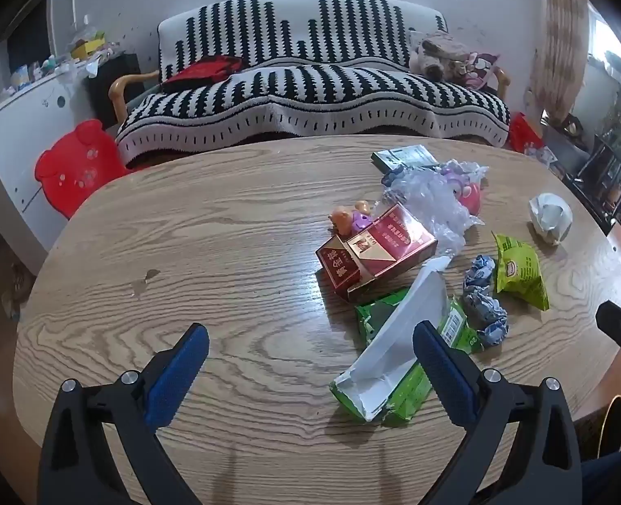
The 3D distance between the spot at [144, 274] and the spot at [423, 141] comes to 519 millimetres.
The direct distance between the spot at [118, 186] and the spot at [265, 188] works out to 326 millimetres.
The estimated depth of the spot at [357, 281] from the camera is 196 millimetres.
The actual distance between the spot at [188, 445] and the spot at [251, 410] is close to 63 millimetres.
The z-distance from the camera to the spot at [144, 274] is 243 millimetres.
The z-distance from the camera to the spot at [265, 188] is 330 millimetres.
